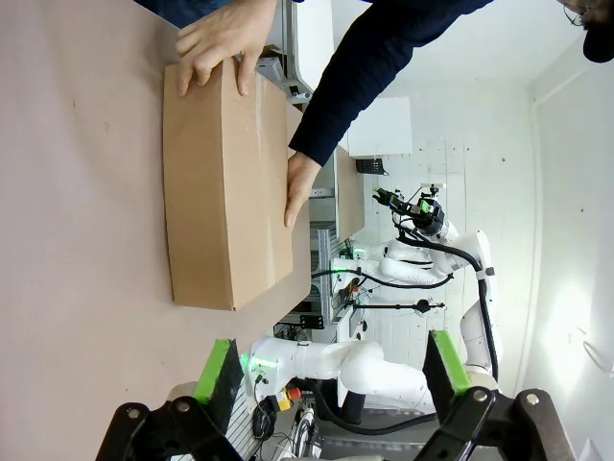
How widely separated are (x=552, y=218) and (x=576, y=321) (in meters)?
0.969

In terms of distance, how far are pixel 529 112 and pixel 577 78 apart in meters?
0.822

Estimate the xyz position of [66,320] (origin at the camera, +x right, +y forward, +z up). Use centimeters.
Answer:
(-26.2, 29.7, -7.6)

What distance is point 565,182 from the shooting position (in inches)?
93.94

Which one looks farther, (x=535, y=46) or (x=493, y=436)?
(x=535, y=46)

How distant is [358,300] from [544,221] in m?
1.968

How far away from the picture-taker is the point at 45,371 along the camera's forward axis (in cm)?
26.2

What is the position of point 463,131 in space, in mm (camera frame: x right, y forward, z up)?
(1448, 3007, 1127)

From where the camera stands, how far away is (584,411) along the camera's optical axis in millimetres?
1861

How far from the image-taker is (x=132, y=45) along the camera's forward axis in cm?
36.5

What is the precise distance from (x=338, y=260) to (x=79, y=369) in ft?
5.781

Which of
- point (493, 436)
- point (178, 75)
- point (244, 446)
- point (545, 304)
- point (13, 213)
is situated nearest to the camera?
point (493, 436)

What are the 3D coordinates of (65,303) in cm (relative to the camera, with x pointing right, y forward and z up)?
(-26.2, 29.8, -5.8)

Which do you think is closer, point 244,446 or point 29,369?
point 29,369

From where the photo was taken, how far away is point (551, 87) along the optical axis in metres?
2.372

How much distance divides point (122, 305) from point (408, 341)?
3.517 metres

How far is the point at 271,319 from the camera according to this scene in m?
0.844

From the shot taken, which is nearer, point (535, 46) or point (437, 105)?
point (535, 46)

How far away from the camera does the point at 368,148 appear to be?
2.167 meters

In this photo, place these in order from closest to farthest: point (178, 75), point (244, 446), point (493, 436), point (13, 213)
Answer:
1. point (493, 436)
2. point (13, 213)
3. point (178, 75)
4. point (244, 446)

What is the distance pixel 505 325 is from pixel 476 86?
7.917 feet

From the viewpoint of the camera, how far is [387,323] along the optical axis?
3553mm

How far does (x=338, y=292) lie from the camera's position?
2.145 m
